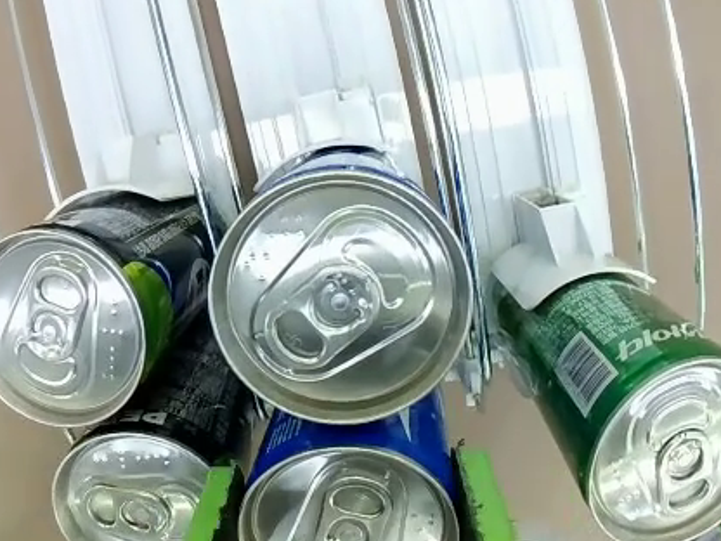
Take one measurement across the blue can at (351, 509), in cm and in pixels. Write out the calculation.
True span ≈ 4.7 cm
Edge pixels: (239, 524), (452, 497)
Apparent span = sqrt((452 - 239)^2 + (524 - 497)^2) = 215 px
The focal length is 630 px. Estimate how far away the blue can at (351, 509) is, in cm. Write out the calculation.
Distance from the camera = focal length * true span / apparent span = 630 * 4.7 / 215 = 13.8 cm
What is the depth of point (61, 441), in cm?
30.6
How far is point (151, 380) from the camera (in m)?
0.171
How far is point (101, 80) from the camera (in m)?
0.239
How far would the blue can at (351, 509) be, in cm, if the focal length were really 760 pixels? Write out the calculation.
Distance from the camera = focal length * true span / apparent span = 760 * 4.7 / 215 = 16.6 cm
